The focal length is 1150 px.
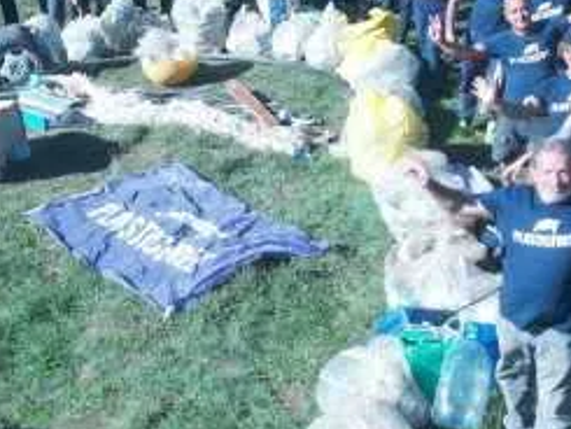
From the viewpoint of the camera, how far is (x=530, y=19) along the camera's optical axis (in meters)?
8.72

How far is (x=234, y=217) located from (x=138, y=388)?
2.33m

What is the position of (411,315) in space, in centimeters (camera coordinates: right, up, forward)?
(78, -63, 727)

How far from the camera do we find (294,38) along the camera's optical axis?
13.0 metres

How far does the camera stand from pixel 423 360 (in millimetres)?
6809

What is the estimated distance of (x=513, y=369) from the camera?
6340 millimetres

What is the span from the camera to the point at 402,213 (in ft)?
28.4

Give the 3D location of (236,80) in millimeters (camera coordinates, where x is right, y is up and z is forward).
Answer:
(-550, 1503, 12773)

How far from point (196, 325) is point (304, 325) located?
762 mm

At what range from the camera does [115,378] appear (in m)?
7.74

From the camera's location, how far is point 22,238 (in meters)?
9.57

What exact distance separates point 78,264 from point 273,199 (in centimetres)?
190

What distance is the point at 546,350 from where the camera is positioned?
594 cm

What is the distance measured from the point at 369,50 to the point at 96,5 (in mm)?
4033

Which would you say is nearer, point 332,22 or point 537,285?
point 537,285

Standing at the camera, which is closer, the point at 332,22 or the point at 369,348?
the point at 369,348

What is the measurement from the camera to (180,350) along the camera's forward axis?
7.98m

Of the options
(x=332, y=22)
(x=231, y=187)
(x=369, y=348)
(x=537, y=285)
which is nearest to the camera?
(x=537, y=285)

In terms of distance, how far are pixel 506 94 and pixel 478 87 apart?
0.99 m

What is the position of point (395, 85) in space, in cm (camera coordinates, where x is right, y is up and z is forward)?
(104, 124, 1097)

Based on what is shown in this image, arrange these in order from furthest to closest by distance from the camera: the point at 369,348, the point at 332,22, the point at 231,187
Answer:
the point at 332,22 → the point at 231,187 → the point at 369,348

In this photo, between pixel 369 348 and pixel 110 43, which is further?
pixel 110 43

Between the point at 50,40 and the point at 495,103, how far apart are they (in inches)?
267
